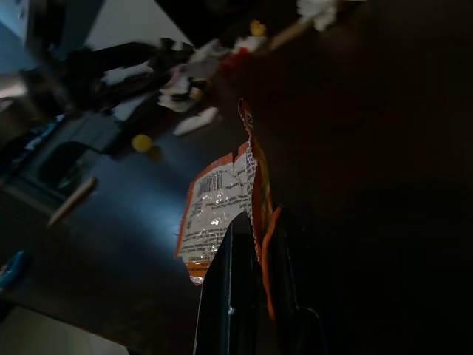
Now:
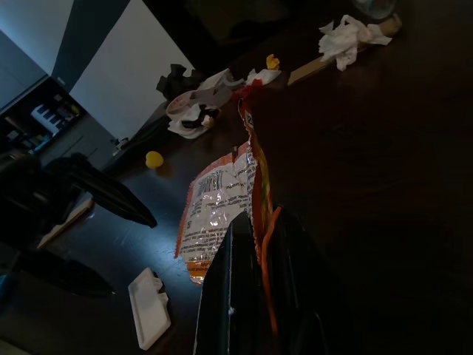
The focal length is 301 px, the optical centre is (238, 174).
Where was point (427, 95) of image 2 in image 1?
[394, 50]
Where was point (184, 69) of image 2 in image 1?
[173, 42]
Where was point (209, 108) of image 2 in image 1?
[198, 80]
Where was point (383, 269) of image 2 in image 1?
[338, 217]
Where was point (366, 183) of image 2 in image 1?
[332, 140]
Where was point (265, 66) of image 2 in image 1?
[250, 33]
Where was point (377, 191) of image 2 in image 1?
[340, 147]
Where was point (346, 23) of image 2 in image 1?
out of view
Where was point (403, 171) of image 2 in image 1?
[364, 126]
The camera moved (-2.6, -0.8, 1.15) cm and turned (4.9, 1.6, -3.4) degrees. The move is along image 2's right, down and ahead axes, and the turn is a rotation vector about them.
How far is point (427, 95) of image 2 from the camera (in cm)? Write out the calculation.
Same point in image 1: (394, 50)
Lens distortion: small
With the camera's turn undone = (394, 50) rotated by (-4.9, -1.6, 3.4) degrees = (385, 89)
Parallax in x = 385 − 427 = -42 px
Pixels from centre = 385 − 238 = 147 px
Depth = (focal length × move right − pixels from centre × move ahead) / parallax = (301 × (-2.6) − 147 × 1.15) / (-42) = (-782.6 − 169.05) / (-42) = -951.65 / (-42) = 22.7 cm
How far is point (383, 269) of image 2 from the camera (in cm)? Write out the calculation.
Same point in image 1: (338, 217)
Lens distortion: small
With the camera's turn undone = (338, 217) rotated by (-4.9, -1.6, 3.4) degrees = (327, 249)
Parallax in x = 327 − 383 = -56 px
Pixels from centre = 327 − 238 = 89 px
Depth = (focal length × move right − pixels from centre × move ahead) / parallax = (301 × (-2.6) − 89 × 1.15) / (-56) = (-782.6 − 102.35) / (-56) = -884.95 / (-56) = 15.8 cm
